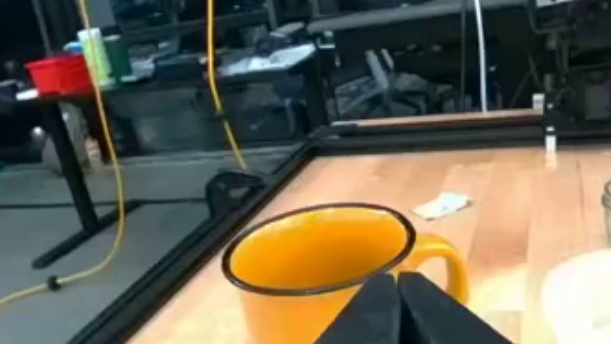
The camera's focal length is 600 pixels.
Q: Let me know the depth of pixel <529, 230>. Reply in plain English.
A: 1.7 feet from the camera.
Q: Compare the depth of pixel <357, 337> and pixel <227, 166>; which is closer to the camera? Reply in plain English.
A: pixel <357, 337>
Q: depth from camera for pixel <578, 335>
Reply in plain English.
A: 0.9 feet, roughly.
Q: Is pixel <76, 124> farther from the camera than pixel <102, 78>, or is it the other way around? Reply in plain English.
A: I'd go with pixel <76, 124>.
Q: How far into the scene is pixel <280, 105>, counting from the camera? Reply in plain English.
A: Close to 11.8 feet.
